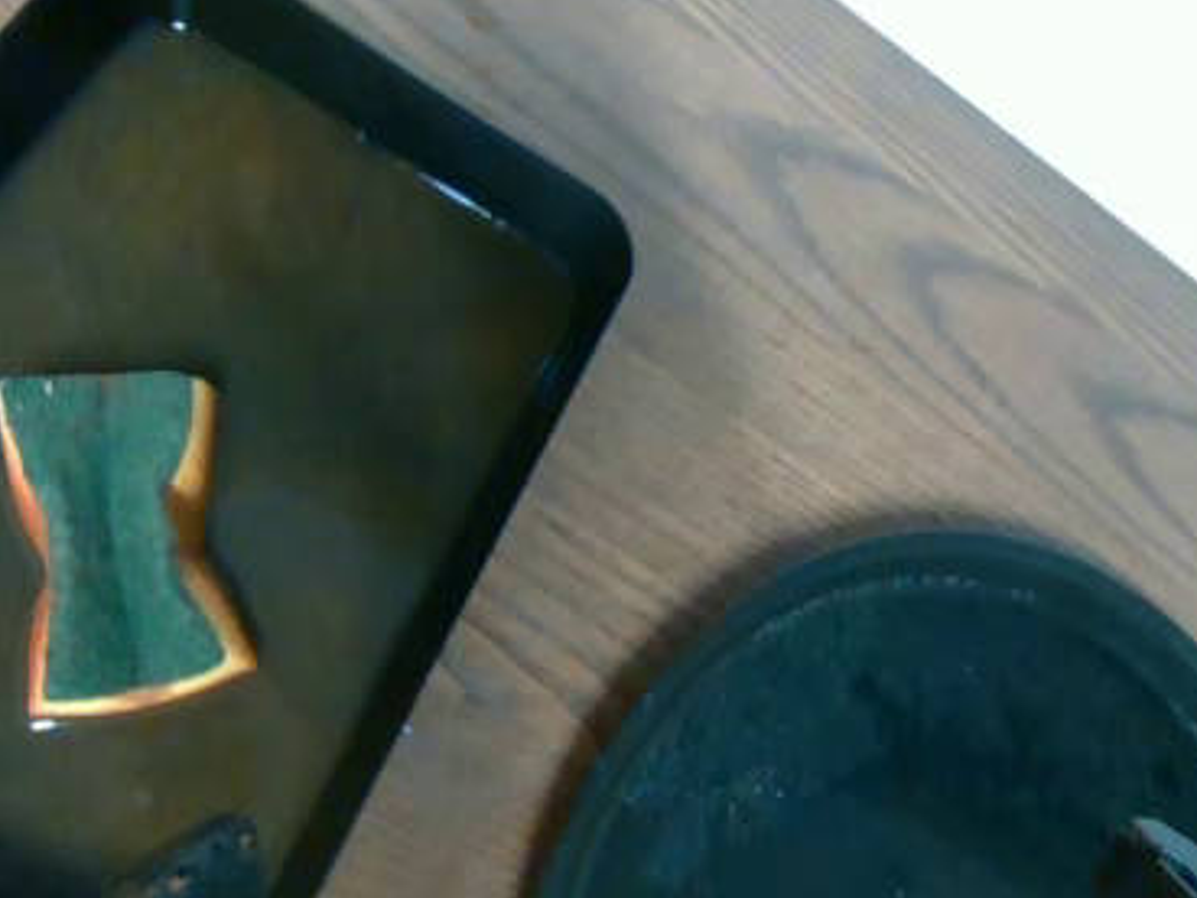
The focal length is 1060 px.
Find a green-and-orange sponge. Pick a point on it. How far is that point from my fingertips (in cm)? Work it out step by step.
Where the fingertips would meet: at (670, 874), depth ≈ 9.5 cm
Green-and-orange sponge: at (121, 541), depth ≈ 28.0 cm
Forward = object depth − fingertip depth = 28.0 − 9.5 = 18.5 cm
Right of the fingertips ≈ -14.8 cm
Down from the fingertips ≈ -2.3 cm
Total distance = √(forward² + right² + down²) = √(18.5² + (-14.8)² + (-2.3)²) = 23.8 cm
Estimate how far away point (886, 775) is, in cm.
39.3
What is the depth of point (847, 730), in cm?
39.0
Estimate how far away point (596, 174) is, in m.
0.406
